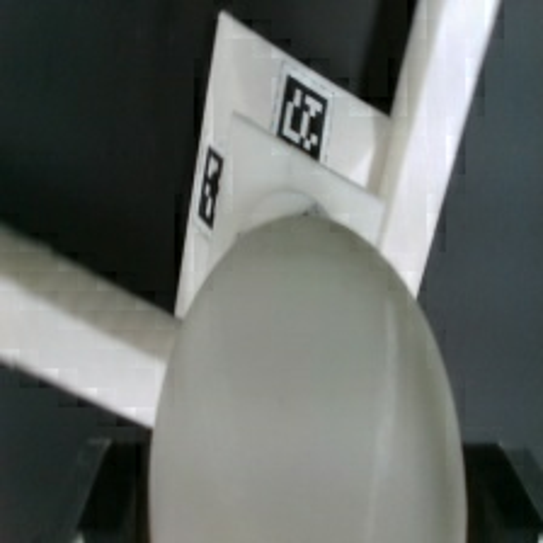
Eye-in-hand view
The nearer to the camera, of the point at (376, 83) and the point at (321, 522), is the point at (321, 522).
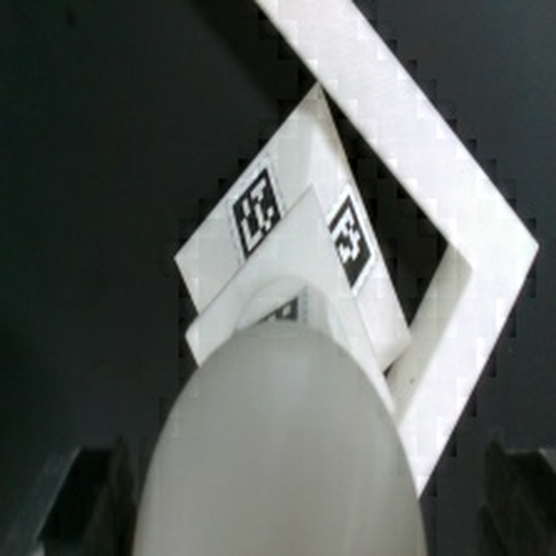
The nearer to the camera, of the point at (207, 98) and the point at (358, 125), is the point at (358, 125).
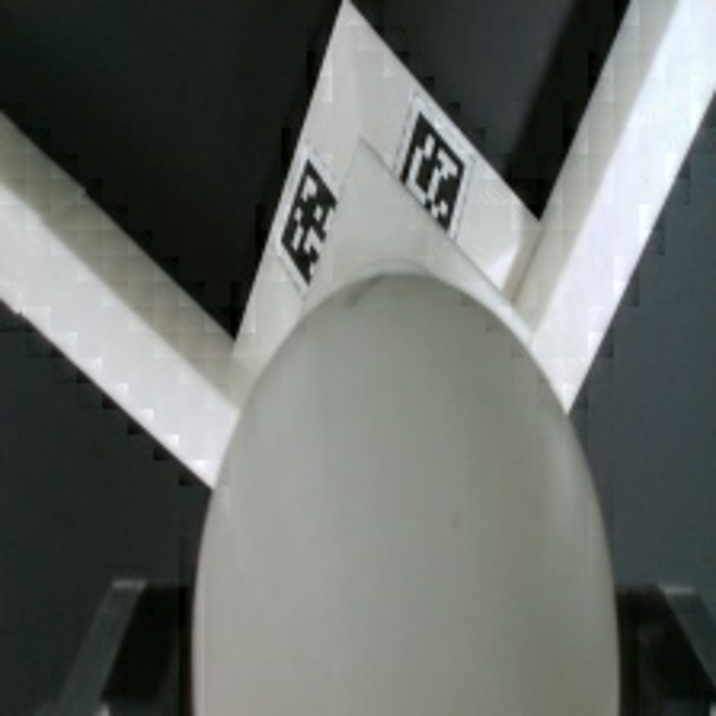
The nearer to the camera, of the point at (535, 218) and the point at (653, 525), is the point at (535, 218).
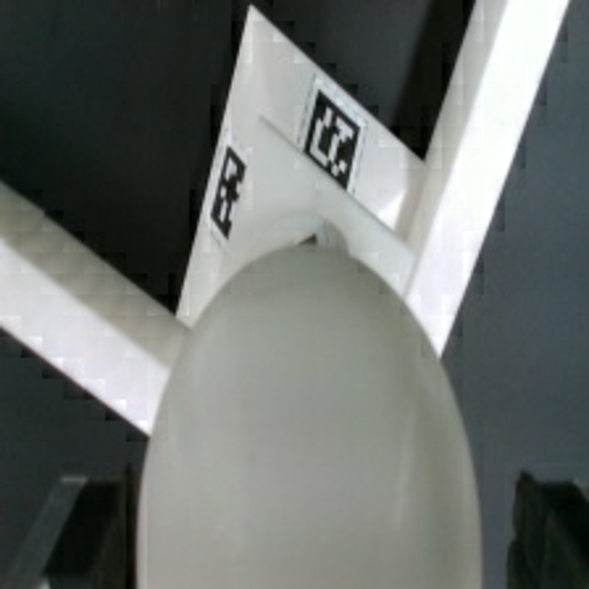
The nearer to the camera, of the point at (11, 282) and the point at (477, 393), is the point at (11, 282).
